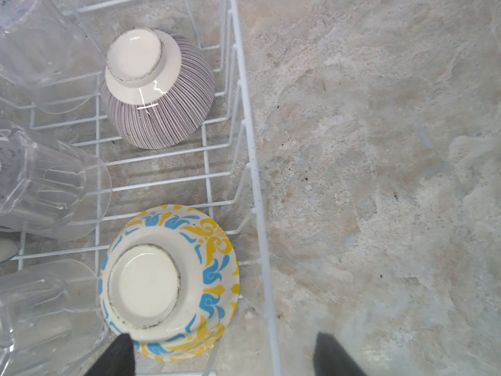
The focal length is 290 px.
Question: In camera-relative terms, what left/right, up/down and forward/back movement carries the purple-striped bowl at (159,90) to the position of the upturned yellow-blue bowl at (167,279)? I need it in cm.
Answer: right: 1.5 cm / down: 13.1 cm / back: 4.3 cm

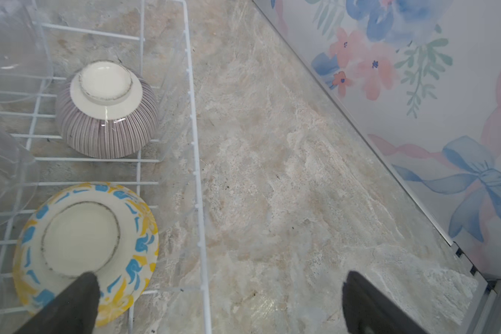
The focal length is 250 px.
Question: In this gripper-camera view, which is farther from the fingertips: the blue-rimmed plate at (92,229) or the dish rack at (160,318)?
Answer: the dish rack

